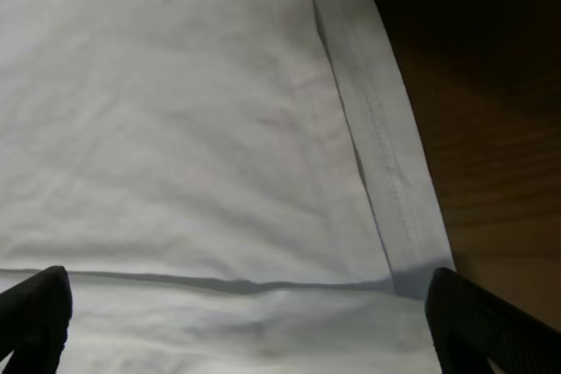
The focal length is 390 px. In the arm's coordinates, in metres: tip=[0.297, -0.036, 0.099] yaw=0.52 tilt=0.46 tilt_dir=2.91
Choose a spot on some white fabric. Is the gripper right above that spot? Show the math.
White fabric: pixel (108, 133)
Going straight down, the gripper lands at: (322, 200)
Offset right in the image ~ -0.134 m
Offset up in the image ~ 0.030 m
Image right, in the arm's axes = (cos(yaw), sin(yaw)) = (cos(0.52), sin(0.52)) = (0.868, 0.497)
Image up, in the arm's axes = (-sin(yaw), cos(yaw)) = (-0.497, 0.868)
Move = offset right * image right + offset up * image up = -0.134 * (0.868, 0.497) + 0.030 * (-0.497, 0.868) = (-0.131, -0.041) m
Target = tip + move = (0.297, -0.036) + (-0.131, -0.041) = (0.166, -0.077) m
Distance to move = sqrt((-0.131)**2 + (-0.041)**2) = 0.137 m
Lined up (within 0.02 m)? 0.137 >= 0.02, so no
